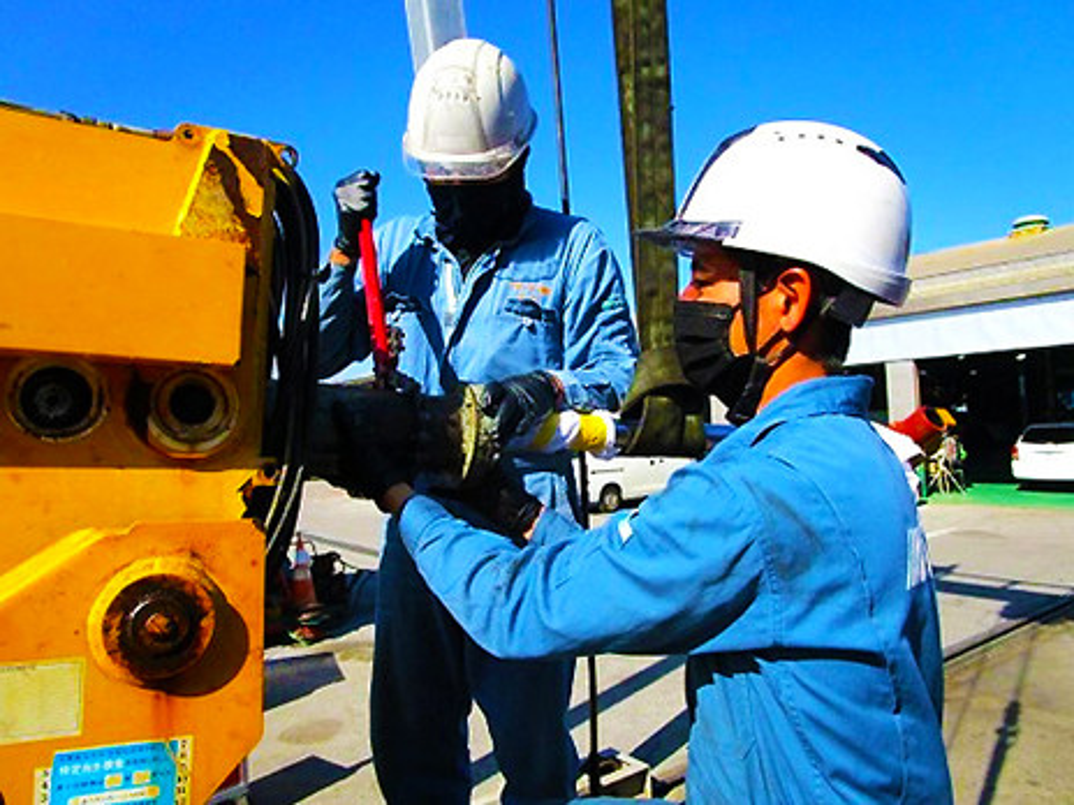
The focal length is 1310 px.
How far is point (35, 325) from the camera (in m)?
1.13
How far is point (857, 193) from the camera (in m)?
1.46
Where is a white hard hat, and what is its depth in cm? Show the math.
Location: (804, 207)
Opposite edges: (695, 179), (908, 234)
Apparent size = √((908 − 695)² + (234 − 179)²) = 220 px
Physical size ≈ 24.8 cm
Depth = focal length × physical size / apparent size = 1310 × 24.8 / 220 = 147.7 cm
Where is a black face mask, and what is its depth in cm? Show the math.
Location: (711, 350)
Opposite edges: (688, 301), (732, 405)
Apparent size = √((732 − 688)² + (405 − 301)²) = 113 px
Physical size ≈ 13.1 cm
Depth = focal length × physical size / apparent size = 1310 × 13.1 / 113 = 151.9 cm
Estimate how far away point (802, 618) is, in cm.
128.2
